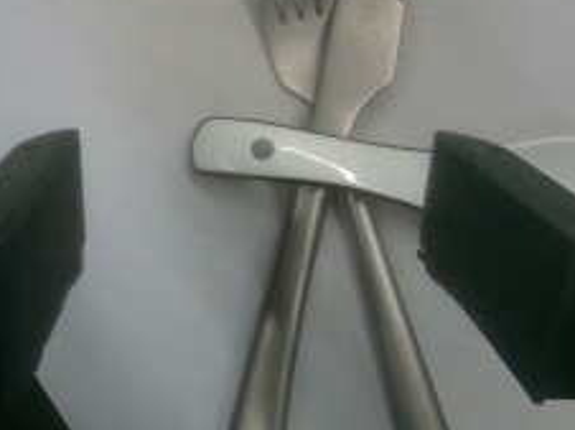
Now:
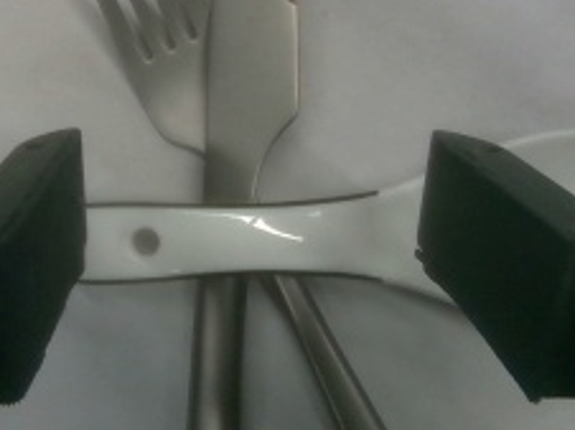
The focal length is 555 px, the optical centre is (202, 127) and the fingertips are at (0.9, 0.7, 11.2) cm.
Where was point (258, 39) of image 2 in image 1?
[371, 23]
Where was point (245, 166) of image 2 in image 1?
[341, 118]
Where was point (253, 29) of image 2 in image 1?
[368, 15]
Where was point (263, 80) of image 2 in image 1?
[369, 54]
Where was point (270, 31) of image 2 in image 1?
[381, 20]
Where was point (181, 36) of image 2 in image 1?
[310, 12]
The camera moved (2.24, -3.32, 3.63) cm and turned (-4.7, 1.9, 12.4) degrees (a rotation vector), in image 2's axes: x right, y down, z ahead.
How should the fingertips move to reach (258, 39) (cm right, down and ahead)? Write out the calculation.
Match in image 1: (371, 23)
Lens distortion: small
Corrected for the turn = (371, 23) rotated by (4.7, -1.9, -12.4) degrees = (323, -56)
Disparity in y = -56 − 39 = -95 px
Pixels from centre = -56 − 127 = -183 px
Depth = (focal length × move down − pixels from centre × move ahead) ÷ disparity = (555 × (-3.32) − (-183) × 3.63) ÷ (-95) = (-1842.6 − (-664.29)) ÷ (-95) = -1178.31 ÷ (-95) = 12.4 cm
Right of the camera = (x − centre x) × depth ÷ focal length = (258 − 202) × 12.4 ÷ 555 = 1.3 cm
Down from the camera = (y − centre y) × depth ÷ focal length = (39 − 127) × 12.4 ÷ 555 = -2.0 cm
From the fingertips = (right, down, depth) − fingertips = (1.3, -2.0, 12.4) − (0.9, 0.7, 11.2) = (0.4, -2.7, 1.2) cm
Is that point where the fingertips would close? no
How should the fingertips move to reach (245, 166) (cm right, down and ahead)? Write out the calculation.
Match in image 1: (341, 118)
Lens distortion: small
Corrected for the turn = (341, 118) rotated by (4.7, -1.9, -12.4) degrees = (313, 45)
Disparity in y = 45 − 166 = -121 px
Pixels from centre = 45 − 127 = -82 px
Depth = (focal length × move down − pixels from centre × move ahead) ÷ disparity = (555 × (-3.32) − (-82) × 3.63) ÷ (-121) = (-1842.6 − (-297.66)) ÷ (-121) = -1544.94 ÷ (-121) = 12.8 cm
Right of the camera = (x − centre x) × depth ÷ focal length = (245 − 202) × 12.8 ÷ 555 = 1.0 cm
Down from the camera = (y − centre y) × depth ÷ focal length = (166 − 127) × 12.8 ÷ 555 = 0.9 cm
From the fingertips = (right, down, depth) − fingertips = (1.0, 0.9, 12.8) − (0.9, 0.7, 11.2) = (0.1, 0.2, 1.6) cm
Is that point where the fingertips would close? maybe
